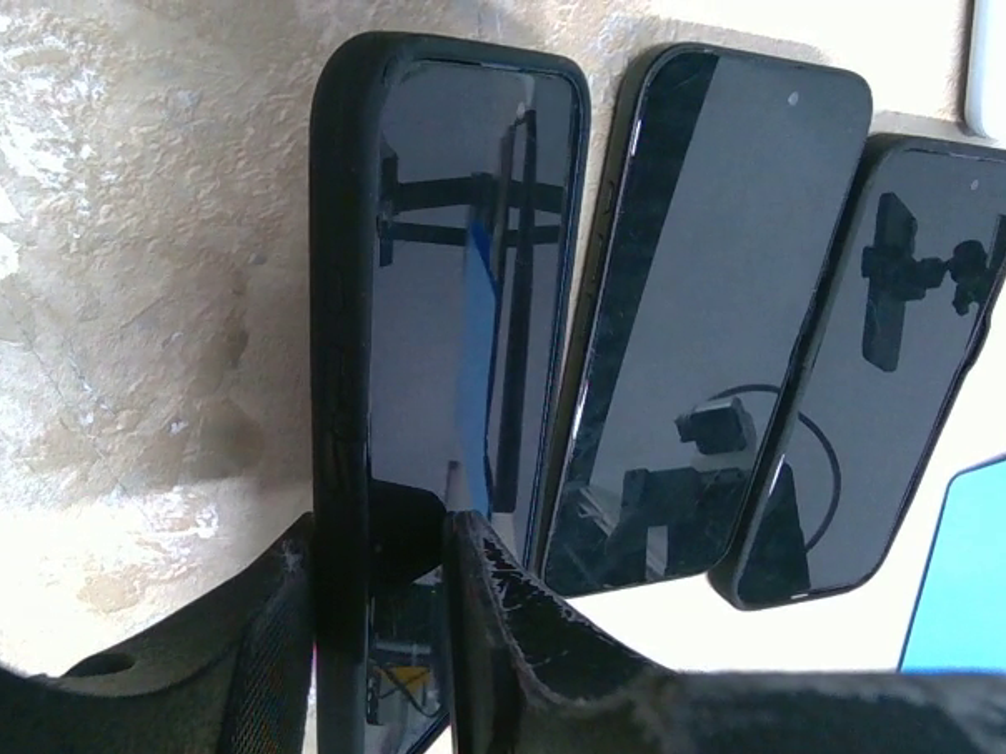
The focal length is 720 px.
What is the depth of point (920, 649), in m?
0.318
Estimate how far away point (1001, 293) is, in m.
0.243
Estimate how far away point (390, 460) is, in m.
0.134
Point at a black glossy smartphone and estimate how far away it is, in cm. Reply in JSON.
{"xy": [940, 208], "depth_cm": 19.8}
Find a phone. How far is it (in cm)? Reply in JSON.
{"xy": [450, 120], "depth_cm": 12.2}
